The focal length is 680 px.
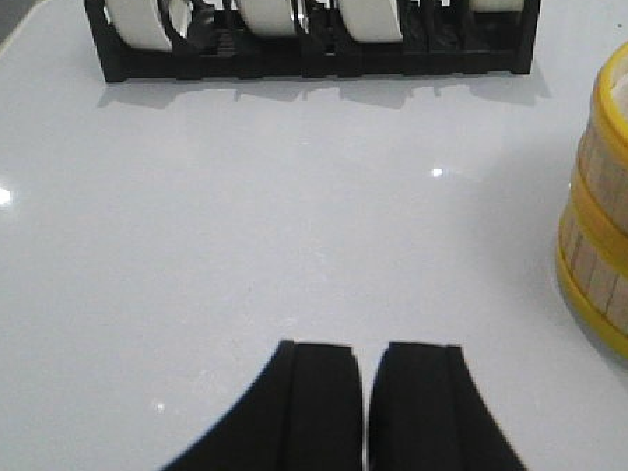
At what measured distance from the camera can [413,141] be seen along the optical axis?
57.4 cm

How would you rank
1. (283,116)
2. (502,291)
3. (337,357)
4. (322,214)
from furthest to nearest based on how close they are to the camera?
(283,116)
(322,214)
(502,291)
(337,357)

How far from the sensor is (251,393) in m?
0.100

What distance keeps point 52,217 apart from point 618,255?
0.393 meters

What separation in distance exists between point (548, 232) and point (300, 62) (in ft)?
0.985

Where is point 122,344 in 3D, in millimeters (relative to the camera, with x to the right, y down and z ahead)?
(-115, 66, 425)

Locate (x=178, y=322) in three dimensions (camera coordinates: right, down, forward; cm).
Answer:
(-8.4, 5.4, 43.6)

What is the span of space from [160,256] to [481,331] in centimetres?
22.4

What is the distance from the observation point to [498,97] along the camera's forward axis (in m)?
0.619

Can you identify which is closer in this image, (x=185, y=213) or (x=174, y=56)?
(x=185, y=213)

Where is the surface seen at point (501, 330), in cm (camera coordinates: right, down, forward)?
(11.5, 5.8, 41.2)

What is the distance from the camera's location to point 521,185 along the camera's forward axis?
51.9 cm

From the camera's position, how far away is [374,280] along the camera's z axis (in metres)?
0.452

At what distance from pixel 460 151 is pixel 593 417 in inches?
10.26

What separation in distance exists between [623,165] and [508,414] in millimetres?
145

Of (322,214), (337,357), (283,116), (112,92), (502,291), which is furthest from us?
(112,92)

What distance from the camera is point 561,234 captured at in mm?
439

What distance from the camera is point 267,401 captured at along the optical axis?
0.322 ft

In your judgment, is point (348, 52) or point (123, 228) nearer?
point (123, 228)

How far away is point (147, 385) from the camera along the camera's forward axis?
40.1cm

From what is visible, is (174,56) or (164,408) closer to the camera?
(164,408)

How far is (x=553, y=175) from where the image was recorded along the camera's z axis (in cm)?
52.6

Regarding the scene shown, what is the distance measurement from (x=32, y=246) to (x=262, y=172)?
0.173m
